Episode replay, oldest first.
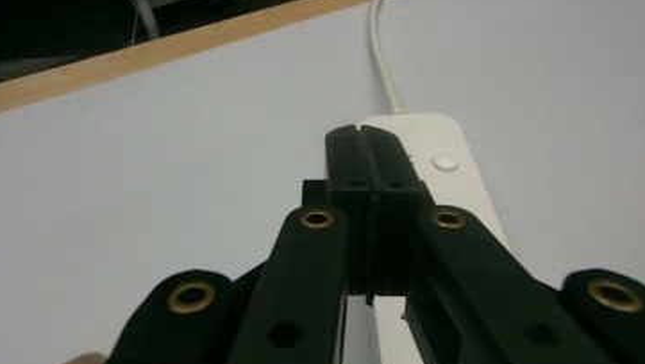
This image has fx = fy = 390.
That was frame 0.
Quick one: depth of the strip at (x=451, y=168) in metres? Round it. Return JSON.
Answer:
{"answer_m": 0.22}
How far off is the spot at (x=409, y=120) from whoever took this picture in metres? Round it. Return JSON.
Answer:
{"answer_m": 0.25}
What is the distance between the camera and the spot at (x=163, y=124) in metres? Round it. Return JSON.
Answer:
{"answer_m": 0.32}
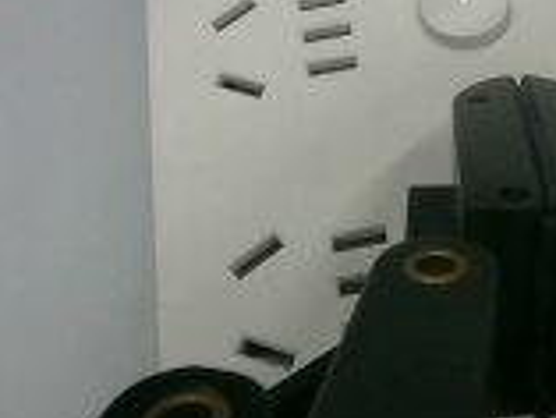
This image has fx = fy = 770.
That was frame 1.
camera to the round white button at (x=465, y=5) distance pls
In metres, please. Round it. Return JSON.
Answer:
{"answer_m": 0.12}
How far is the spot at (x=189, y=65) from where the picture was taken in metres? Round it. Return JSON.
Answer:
{"answer_m": 0.13}
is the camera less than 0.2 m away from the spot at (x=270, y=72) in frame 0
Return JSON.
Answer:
{"answer": false}
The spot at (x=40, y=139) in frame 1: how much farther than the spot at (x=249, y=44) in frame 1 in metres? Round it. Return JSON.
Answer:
{"answer_m": 0.04}
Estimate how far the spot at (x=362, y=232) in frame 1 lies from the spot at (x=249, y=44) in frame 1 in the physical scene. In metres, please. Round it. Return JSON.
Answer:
{"answer_m": 0.04}
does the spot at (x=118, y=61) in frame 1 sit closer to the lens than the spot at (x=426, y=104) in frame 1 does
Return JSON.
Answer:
{"answer": false}
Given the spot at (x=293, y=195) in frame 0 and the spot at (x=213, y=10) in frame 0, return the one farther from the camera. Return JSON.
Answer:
{"answer": "spot at (x=213, y=10) in frame 0"}
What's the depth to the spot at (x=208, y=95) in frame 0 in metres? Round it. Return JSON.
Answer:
{"answer_m": 0.35}
